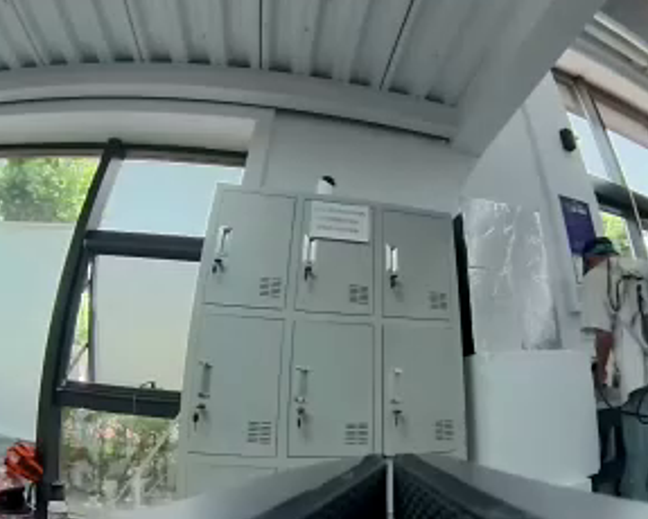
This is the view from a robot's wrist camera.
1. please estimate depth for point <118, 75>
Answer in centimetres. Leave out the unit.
184.2
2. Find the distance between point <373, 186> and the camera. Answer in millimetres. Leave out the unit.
1846
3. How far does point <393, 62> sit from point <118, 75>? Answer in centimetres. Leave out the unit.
161.7
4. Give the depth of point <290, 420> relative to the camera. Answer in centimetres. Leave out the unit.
94.9
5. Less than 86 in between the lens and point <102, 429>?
Yes.
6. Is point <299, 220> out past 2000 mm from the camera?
No.
